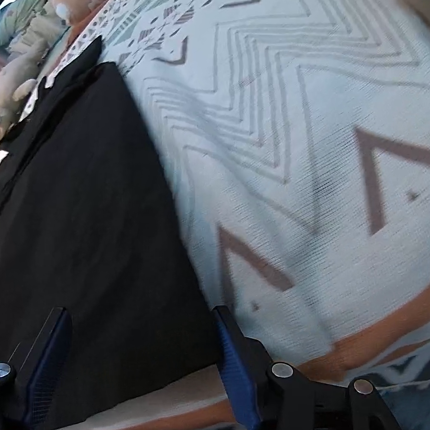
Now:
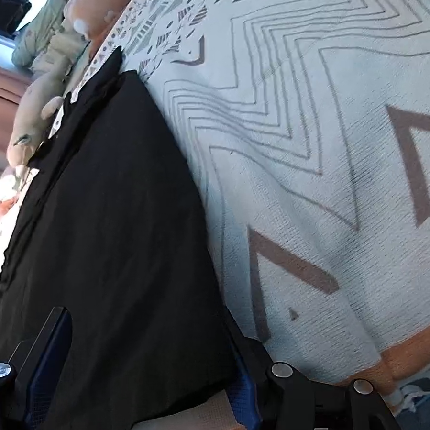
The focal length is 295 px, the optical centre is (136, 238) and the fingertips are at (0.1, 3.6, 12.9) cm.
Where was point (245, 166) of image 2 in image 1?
[217, 168]
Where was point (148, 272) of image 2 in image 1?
[119, 258]
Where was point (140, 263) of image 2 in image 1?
[112, 249]
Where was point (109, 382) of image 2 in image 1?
[78, 359]
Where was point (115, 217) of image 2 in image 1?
[87, 205]
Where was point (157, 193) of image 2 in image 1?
[131, 186]
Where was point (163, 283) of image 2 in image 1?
[134, 269]
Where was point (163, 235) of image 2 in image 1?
[135, 224]
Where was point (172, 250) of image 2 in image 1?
[143, 240]
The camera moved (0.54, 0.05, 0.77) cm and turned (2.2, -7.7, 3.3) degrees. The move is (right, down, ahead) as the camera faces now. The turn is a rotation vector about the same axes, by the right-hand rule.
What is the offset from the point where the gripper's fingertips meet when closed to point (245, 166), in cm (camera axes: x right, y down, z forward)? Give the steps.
Same point in image 1: (217, 168)
Lens distortion: too large to triangulate
Depth by eye: about 11.2 cm
Right of the camera: about 4.4 cm
Down from the camera: about -2.9 cm
Offset = (right, down, depth) - fingertips = (4.4, -2.9, 11.2) - (0.1, 3.6, 12.9) = (4.3, -6.5, -1.7) cm
Would closing now pinch that exact spot? no
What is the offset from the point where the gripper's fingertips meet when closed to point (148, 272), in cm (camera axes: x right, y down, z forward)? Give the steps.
Same point in image 1: (119, 258)
Lens distortion: too large to triangulate
Depth by eye: about 12.9 cm
Right of the camera = (x - centre x) * depth / focal length = (148 - 136) * 12.9 / 295 = 0.5 cm
Down from the camera = (y - centre y) * depth / focal length = (272 - 238) * 12.9 / 295 = 1.5 cm
Offset = (right, down, depth) - fingertips = (0.5, 1.5, 12.9) - (0.1, 3.6, 12.9) = (0.4, -2.1, 0.0) cm
Would closing now pinch that exact spot? no
